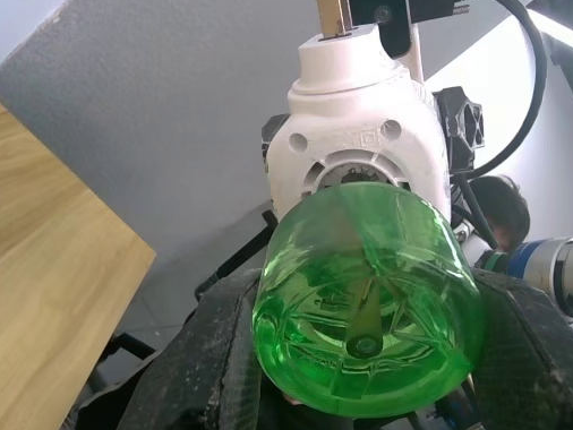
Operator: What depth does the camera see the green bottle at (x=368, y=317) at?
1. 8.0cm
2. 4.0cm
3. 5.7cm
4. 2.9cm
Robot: 1.
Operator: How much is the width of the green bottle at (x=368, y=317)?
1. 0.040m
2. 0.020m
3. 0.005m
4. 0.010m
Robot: 1.
